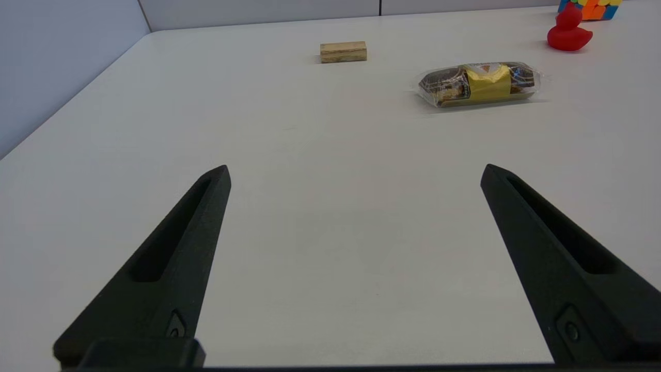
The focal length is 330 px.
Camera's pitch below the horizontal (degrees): 42°
